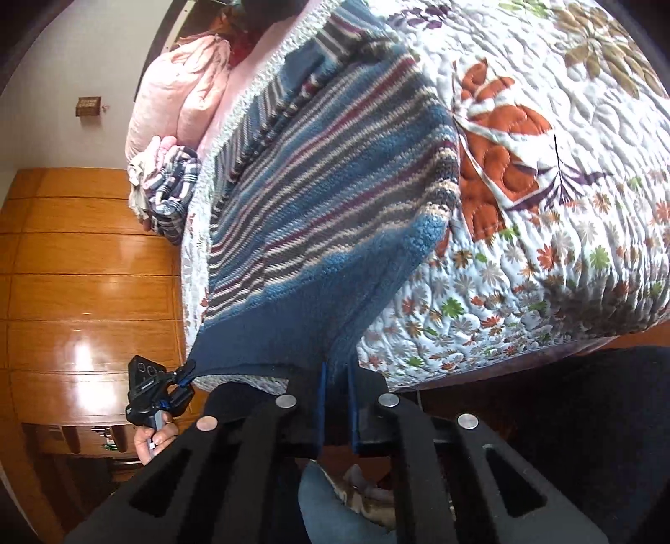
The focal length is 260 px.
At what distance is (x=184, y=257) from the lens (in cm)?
86.4

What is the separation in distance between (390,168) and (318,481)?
0.467 m

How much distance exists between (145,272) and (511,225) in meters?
2.294

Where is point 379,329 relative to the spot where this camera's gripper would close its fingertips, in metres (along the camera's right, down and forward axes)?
(0.033, -0.001, 0.067)

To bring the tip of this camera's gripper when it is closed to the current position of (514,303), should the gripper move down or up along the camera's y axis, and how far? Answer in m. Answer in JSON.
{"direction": "up", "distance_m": 0.024}

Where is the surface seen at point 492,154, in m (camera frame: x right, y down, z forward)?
(0.103, -0.085, 0.129)

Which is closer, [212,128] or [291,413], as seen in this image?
[291,413]

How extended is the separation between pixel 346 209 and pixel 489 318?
0.154 metres

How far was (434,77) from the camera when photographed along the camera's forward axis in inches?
5.67

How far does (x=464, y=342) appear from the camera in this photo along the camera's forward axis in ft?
0.536

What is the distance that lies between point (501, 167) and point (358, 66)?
0.678 feet

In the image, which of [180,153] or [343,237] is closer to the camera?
[343,237]

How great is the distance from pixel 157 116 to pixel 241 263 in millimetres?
882

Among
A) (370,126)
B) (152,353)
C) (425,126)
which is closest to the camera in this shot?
(425,126)

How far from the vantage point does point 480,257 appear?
0.134 metres

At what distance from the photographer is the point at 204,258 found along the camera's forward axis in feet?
1.989

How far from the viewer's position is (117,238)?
1.570m

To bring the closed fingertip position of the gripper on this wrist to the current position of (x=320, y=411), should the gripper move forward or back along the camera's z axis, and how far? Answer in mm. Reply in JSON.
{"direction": "back", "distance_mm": 54}

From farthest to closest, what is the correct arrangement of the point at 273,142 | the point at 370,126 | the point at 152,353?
the point at 152,353 → the point at 273,142 → the point at 370,126

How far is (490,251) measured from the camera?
0.129 metres

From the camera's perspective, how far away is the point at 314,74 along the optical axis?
261 mm

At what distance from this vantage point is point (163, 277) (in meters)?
1.807

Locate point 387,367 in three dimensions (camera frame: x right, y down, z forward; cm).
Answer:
(4.4, 7.0, 20.4)

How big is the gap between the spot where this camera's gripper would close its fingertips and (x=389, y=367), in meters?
0.092

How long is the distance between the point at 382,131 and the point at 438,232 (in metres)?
0.133

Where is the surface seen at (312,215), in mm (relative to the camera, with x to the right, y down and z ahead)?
(-24, -74, 267)
